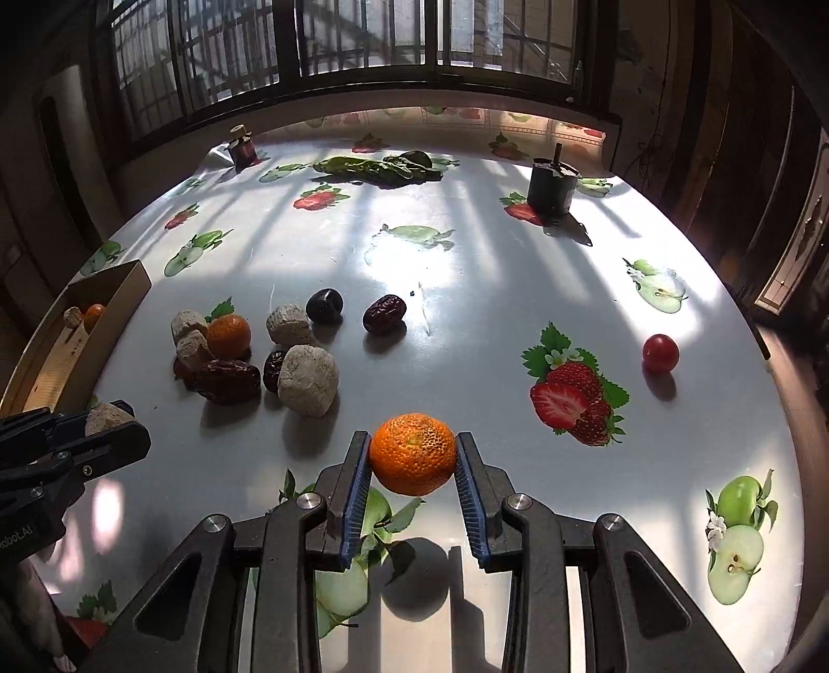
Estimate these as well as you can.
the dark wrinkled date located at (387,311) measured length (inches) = 1.2
